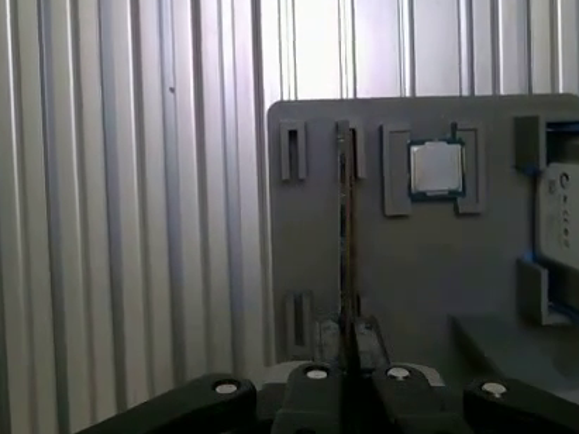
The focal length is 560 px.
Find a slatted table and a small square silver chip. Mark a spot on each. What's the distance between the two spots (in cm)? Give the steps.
Slatted table: at (109, 240), depth ≈ 36.6 cm
Small square silver chip: at (434, 169), depth ≈ 34.8 cm
Difference in the image plane ≈ 21.5 cm
Depth difference = 36.6 - 34.8 = 1.8 cm
Total distance = √(difference in the image plane² + depth difference²) = √(21.5² + 1.8²) = 21.6 cm
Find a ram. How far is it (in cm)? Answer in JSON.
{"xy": [345, 217], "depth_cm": 35.5}
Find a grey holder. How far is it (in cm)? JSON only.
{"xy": [417, 282], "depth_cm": 36.3}
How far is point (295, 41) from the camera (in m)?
0.364
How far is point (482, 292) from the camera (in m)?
0.364
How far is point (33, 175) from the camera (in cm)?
36.3
